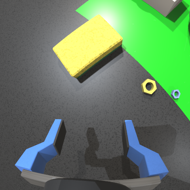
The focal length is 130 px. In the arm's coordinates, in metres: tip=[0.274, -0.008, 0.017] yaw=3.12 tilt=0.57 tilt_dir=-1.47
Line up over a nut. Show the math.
Nut: pixel (152, 85)
Where the gripper would land: (99, 116)
Offset right in the image ≈ 0.076 m
Offset up in the image ≈ 0.045 m
Image right, in the arm's axes = (cos(yaw), sin(yaw)) = (cos(3.12), sin(3.12)) = (-1.000, 0.022)
Image up, in the arm's axes = (-sin(yaw), cos(yaw)) = (-0.022, -1.000)
Move = offset right · image right + offset up · image up = 0.076 · (-1.000, 0.022) + 0.045 · (-0.022, -1.000) = (-0.077, -0.043) m
Target = tip + move = (0.274, -0.008) + (-0.077, -0.043) = (0.197, -0.051) m
Length of the move = √((-0.077)² + (-0.043)²) = 0.088 m
Lined up to begin with (within 0.02 m)? 0.088 ≥ 0.02, so no
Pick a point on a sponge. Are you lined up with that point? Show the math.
Sponge: pixel (88, 46)
Where the gripper would land: (99, 116)
Offset right in the image ≈ -0.014 m
Offset up in the image ≈ 0.096 m
Image right, in the arm's axes = (cos(yaw), sin(yaw)) = (cos(3.12), sin(3.12)) = (-1.000, 0.022)
Image up, in the arm's axes = (-sin(yaw), cos(yaw)) = (-0.022, -1.000)
Move = offset right · image right + offset up · image up = -0.014 · (-1.000, 0.022) + 0.096 · (-0.022, -1.000) = (0.012, -0.096) m
Target = tip + move = (0.274, -0.008) + (0.012, -0.096) = (0.286, -0.104) m
Length of the move = √(0.012² + (-0.096)²) = 0.097 m
Lined up (within 0.02 m)? 0.097 ≥ 0.02, so no
